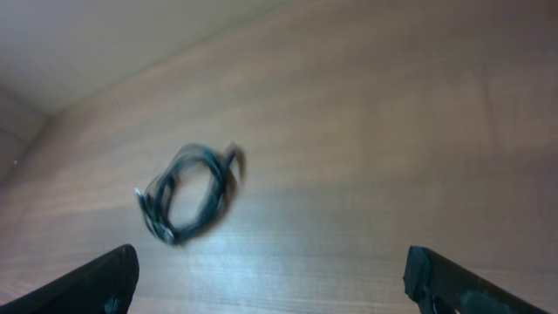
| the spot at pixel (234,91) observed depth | 47.0 cm |
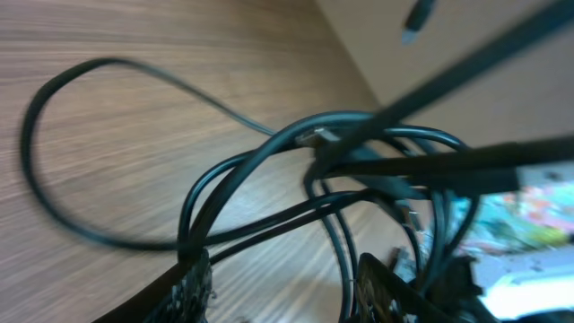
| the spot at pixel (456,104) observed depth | 81.1 cm |
